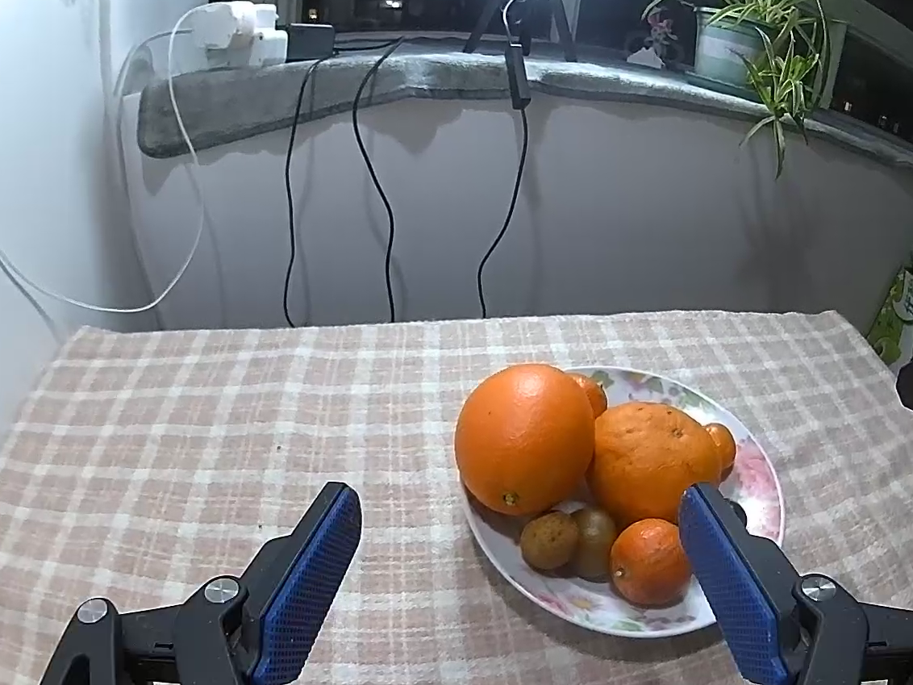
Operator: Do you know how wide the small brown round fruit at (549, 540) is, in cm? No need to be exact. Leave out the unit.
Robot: 3
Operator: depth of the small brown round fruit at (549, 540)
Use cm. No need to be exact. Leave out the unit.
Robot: 20
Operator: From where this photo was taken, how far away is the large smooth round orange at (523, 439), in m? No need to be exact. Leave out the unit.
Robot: 0.20
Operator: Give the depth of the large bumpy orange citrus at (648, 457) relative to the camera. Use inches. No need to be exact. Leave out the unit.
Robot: 9
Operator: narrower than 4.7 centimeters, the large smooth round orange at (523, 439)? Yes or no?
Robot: no
